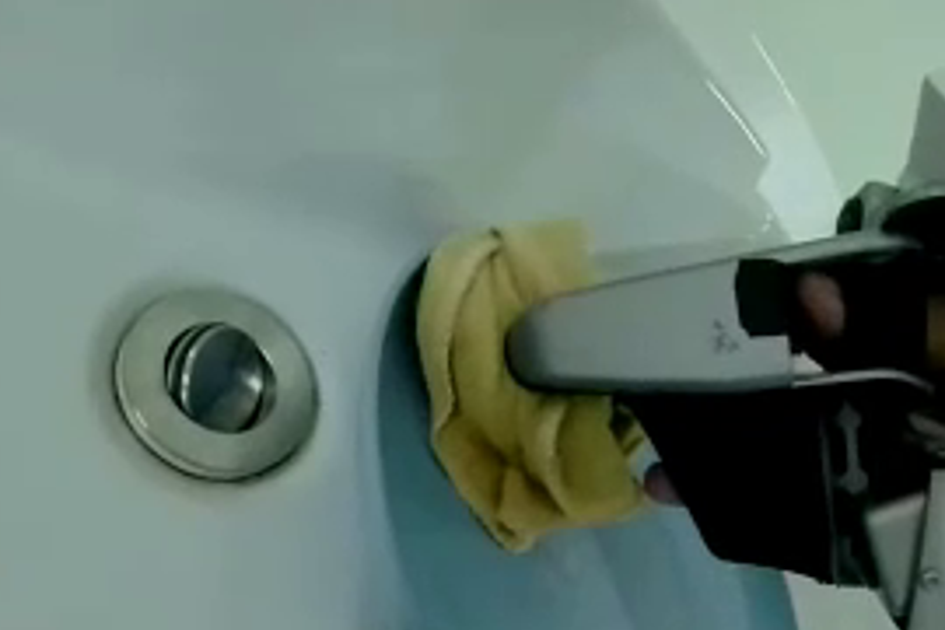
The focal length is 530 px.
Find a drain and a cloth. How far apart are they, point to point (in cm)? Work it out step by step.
Drain: pixel (211, 383), depth ≈ 14.4 cm
Cloth: pixel (502, 421), depth ≈ 16.0 cm
Difference across the image ≈ 8.5 cm
Depth difference = 16.0 − 14.4 = 1.6 cm
Total distance = √(difference across the image² + depth difference²) = √(8.5² + 1.6²) = 8.6 cm
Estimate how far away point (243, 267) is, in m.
0.163
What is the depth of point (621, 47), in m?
0.169
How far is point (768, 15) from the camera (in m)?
0.285
